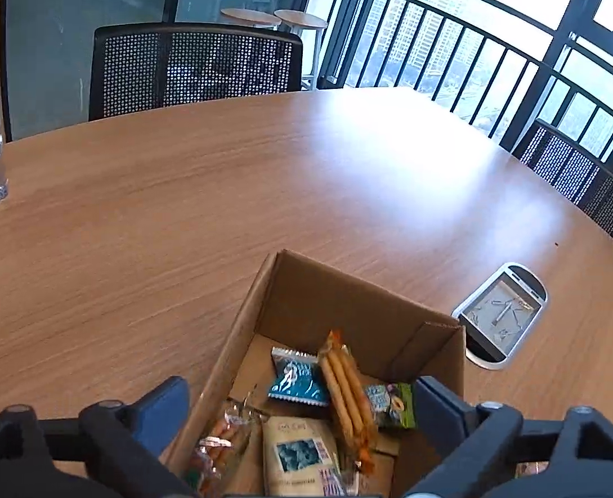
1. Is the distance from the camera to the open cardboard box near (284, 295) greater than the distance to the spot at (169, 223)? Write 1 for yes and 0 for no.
0
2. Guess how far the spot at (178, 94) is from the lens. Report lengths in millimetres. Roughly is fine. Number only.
804
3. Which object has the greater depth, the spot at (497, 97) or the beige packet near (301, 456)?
spot at (497, 97)
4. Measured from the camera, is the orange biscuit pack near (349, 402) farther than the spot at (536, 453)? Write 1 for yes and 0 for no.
1
